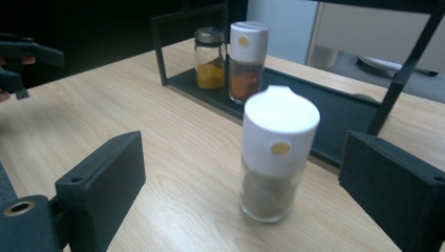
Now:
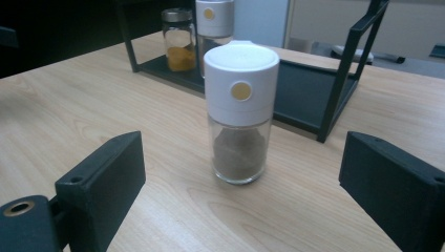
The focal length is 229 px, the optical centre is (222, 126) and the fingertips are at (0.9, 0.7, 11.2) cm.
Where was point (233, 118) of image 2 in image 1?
[268, 168]
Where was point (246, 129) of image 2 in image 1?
[279, 178]
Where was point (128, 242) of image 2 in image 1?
out of view
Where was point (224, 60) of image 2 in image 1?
[265, 116]
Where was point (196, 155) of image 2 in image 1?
[224, 185]
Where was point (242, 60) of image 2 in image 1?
[283, 118]
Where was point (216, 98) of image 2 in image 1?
[255, 149]
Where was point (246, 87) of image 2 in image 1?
[285, 146]
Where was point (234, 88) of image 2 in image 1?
[273, 146]
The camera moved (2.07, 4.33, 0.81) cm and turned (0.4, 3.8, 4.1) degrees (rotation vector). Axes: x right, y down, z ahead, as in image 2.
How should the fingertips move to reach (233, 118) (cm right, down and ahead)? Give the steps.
In image 1: (268, 168)
Lens distortion: small
Corrected for the turn = (268, 168) rotated by (-0.4, -3.8, -4.1) degrees = (255, 166)
Disparity in y = 166 − 118 = 48 px
Pixels from centre = 166 − 126 = 40 px
Depth = (focal length × move down − pixels from centre × move ahead) ÷ disparity = (229 × 4.33 − 40 × 0.81) ÷ 48 = (991.57 − 32.4) ÷ 48 = 959.17 ÷ 48 = 20.0 cm
Right of the camera = (x − centre x) × depth ÷ focal length = (233 − 222) × 20.0 ÷ 229 = 1.0 cm
Down from the camera = (y − centre y) × depth ÷ focal length = (118 − 126) × 20.0 ÷ 229 = -0.7 cm
From the fingertips = (right, down, depth) − fingertips = (1.0, -0.7, 20.0) − (0.9, 0.7, 11.2) = (0.1, -1.4, 8.8) cm
Between the fingers? no
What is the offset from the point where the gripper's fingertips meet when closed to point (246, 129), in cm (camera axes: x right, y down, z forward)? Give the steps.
In image 1: (279, 178)
Lens distortion: small
Corrected for the turn = (279, 178) rotated by (-0.4, -3.8, -4.1) degrees = (267, 175)
Disparity in y = 175 − 129 = 46 px
Pixels from centre = 175 − 126 = 49 px
Depth = (focal length × move down − pixels from centre × move ahead) ÷ disparity = (229 × 4.33 − 49 × 0.81) ÷ 46 = (991.57 − 39.69) ÷ 46 = 951.88 ÷ 46 = 20.7 cm
Right of the camera = (x − centre x) × depth ÷ focal length = (246 − 222) × 20.7 ÷ 229 = 2.2 cm
Down from the camera = (y − centre y) × depth ÷ focal length = (129 − 126) × 20.7 ÷ 229 = 0.3 cm
From the fingertips = (right, down, depth) − fingertips = (2.2, 0.3, 20.7) − (0.9, 0.7, 11.2) = (1.3, -0.4, 9.5) cm
Between the fingers? no
